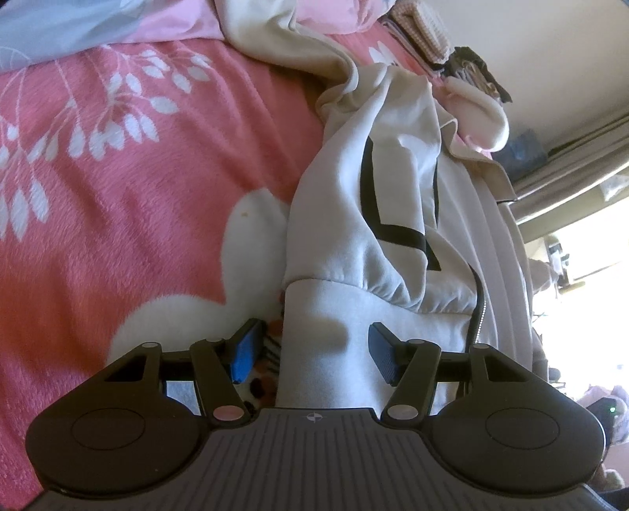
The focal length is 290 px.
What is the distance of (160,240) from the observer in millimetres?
128

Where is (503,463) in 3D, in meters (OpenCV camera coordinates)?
(0.039, 0.042, 0.040)

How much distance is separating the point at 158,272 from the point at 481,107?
2.351 feet

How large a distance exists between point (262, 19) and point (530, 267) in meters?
0.594

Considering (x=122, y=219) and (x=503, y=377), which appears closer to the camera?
(x=503, y=377)

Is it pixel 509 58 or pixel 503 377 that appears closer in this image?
pixel 503 377

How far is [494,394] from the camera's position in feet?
0.203

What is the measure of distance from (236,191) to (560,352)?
3.251 meters

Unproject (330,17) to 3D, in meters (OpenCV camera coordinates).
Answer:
(0.023, -0.358, 0.327)

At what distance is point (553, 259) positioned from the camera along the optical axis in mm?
1597

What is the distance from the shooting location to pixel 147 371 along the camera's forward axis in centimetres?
7.4

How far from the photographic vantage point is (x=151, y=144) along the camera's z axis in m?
0.138

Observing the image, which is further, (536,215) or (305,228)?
(536,215)

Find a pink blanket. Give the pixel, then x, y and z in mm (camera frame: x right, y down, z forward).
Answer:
[118,197], at (-95, -31, 119)

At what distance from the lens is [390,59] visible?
501 mm

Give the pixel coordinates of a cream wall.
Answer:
(550, 47)

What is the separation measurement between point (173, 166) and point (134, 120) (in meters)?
0.042

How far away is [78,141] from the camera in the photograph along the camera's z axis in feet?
0.361

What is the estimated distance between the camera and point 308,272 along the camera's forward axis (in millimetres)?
144
